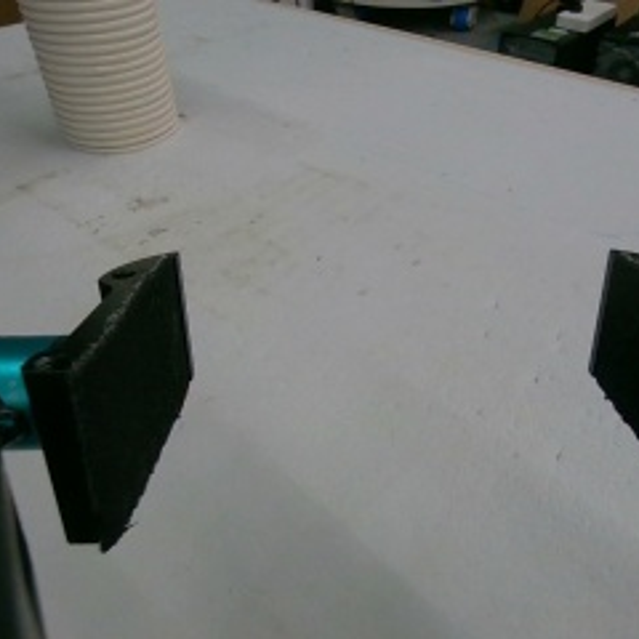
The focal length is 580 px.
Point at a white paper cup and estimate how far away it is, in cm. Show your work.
Pixel: (94, 35)
Endpoints: (46, 81), (163, 57)
Size in pixels = sqrt((163 - 46)**2 + (81 - 57)**2) = 119 px
Actual size ~ 6.7 cm
Depth = focal length * actual size / size in pixels = 580 * 6.7 / 119 = 32.7 cm
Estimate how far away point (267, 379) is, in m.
0.210
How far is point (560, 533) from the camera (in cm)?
16.6
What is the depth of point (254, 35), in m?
0.531
